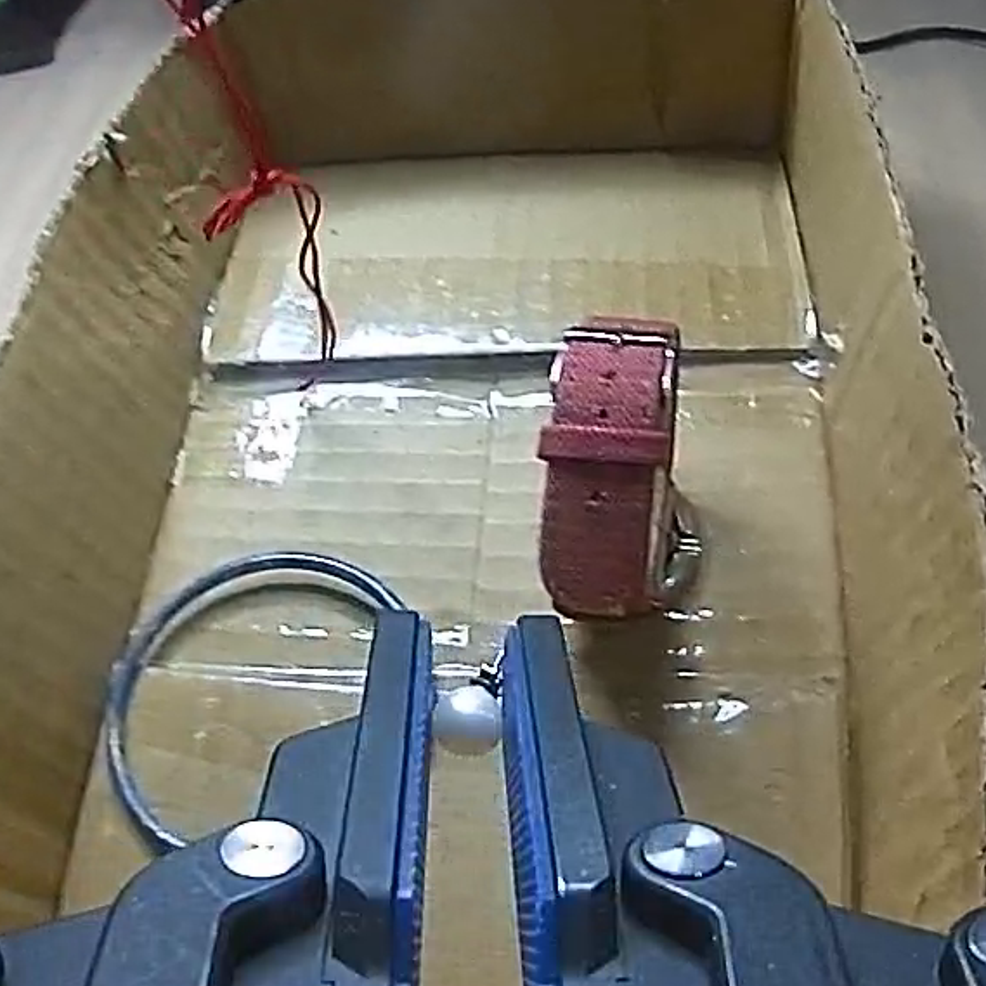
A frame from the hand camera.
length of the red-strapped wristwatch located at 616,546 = 0.052 metres.
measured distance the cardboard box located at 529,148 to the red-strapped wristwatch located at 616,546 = 0.158 metres.
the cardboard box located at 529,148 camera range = 0.304 metres.
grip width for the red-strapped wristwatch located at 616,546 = 0.021 metres.
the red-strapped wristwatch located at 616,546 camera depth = 0.176 metres.
